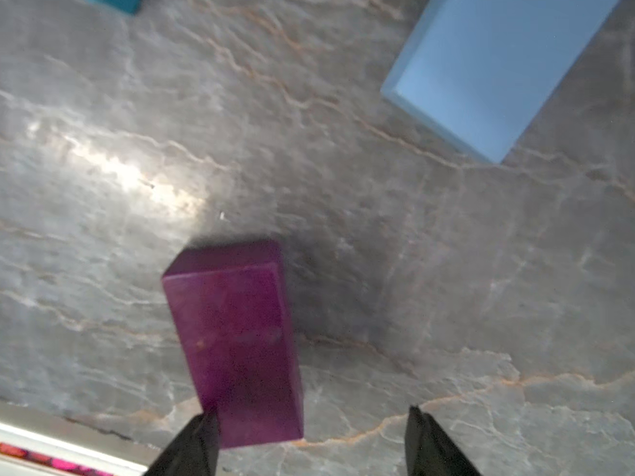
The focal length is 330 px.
end effector centering move for the light blue block @ (501,35) ... right: 1.5 inches, up: 3.7 inches
fingertips to the light blue block @ (501,35) along approach axis ... 0.5 inches
the purple block @ (224,284) lateral offset from jaws ... left: 0.8 inches
the purple block @ (224,284) vertical misalignment, end effector frame ... up: 1.8 inches
the purple block @ (224,284) depth (from camera) ... 3.2 inches
